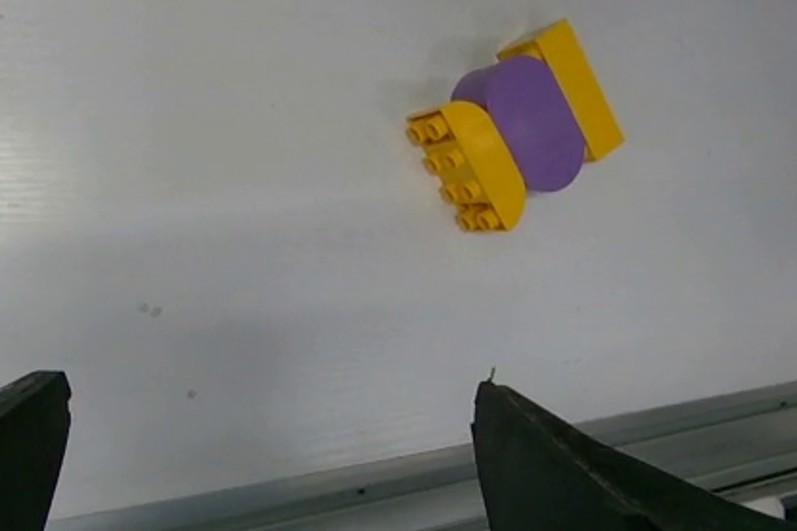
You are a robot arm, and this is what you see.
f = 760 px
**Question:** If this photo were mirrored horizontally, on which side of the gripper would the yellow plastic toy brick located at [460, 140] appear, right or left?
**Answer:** Left

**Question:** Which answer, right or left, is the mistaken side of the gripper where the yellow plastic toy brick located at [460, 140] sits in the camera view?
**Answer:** Left

